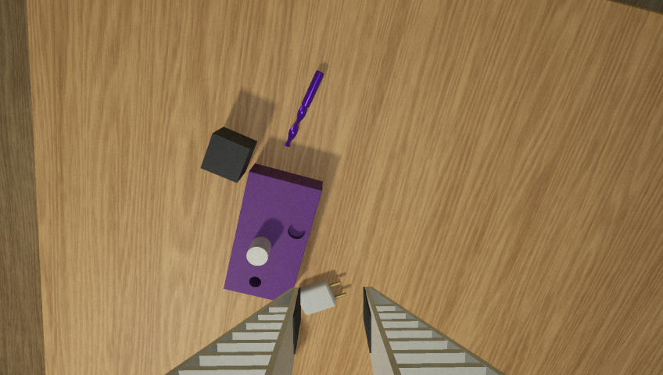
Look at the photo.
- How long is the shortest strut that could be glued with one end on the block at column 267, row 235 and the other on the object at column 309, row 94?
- Approx. 3.1 cm.
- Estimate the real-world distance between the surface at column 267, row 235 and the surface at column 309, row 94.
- Approx. 16.5 cm.
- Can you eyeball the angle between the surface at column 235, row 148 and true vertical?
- Approx. 89 deg.
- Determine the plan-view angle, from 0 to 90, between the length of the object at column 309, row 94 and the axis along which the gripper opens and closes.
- Approx. 63 deg.
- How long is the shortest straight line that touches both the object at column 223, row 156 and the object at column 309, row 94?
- Approx. 3.1 cm.
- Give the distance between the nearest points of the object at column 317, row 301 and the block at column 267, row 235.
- Approx. 0.6 cm.
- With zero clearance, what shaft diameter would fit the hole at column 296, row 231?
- Approx. 2.0 cm.
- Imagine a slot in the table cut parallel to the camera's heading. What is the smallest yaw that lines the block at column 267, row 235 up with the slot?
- Approx. 17 deg.
